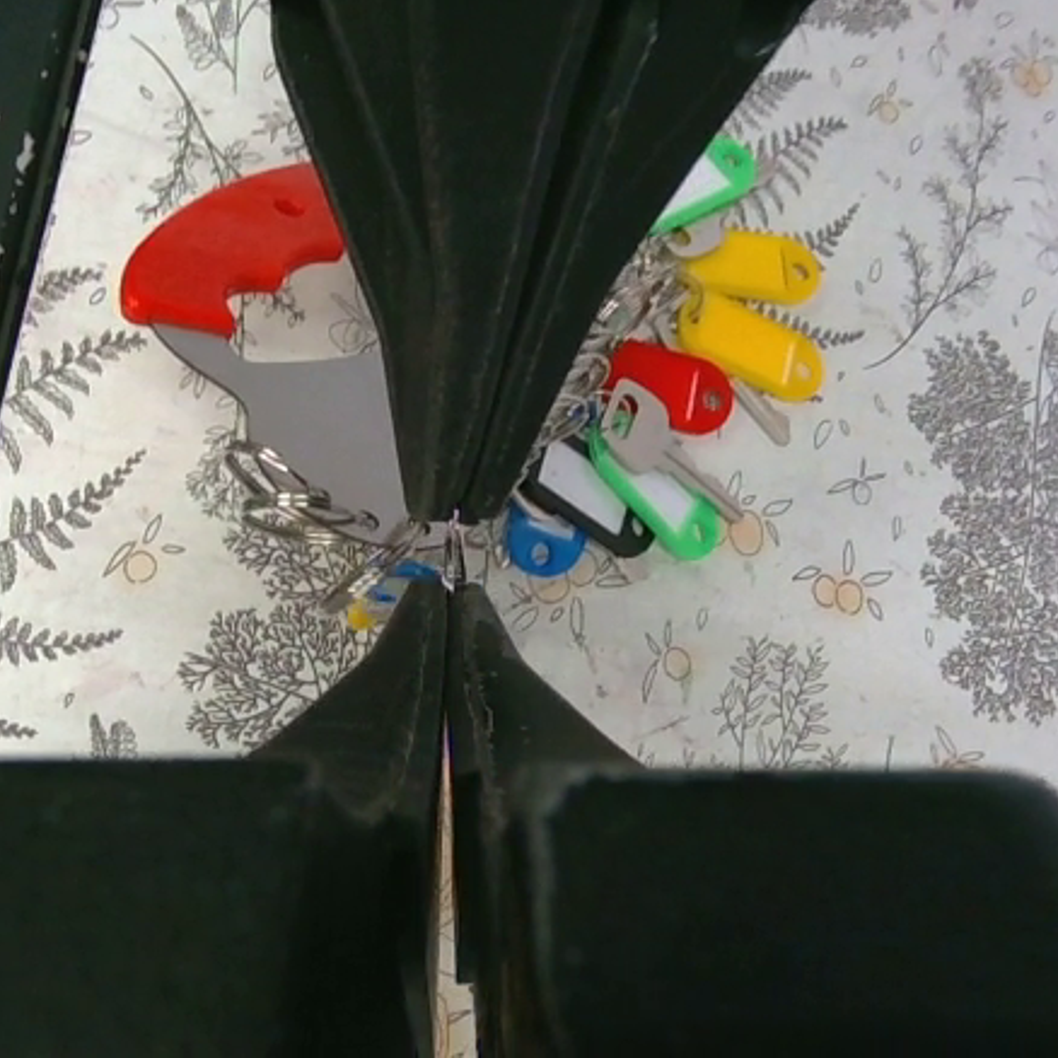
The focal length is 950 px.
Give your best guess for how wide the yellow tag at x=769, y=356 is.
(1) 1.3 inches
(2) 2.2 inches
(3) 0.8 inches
3

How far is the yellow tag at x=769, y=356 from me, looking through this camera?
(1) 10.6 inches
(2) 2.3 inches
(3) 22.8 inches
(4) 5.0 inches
1

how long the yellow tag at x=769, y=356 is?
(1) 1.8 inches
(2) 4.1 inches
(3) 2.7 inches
1

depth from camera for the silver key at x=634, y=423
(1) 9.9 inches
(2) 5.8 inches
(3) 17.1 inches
1

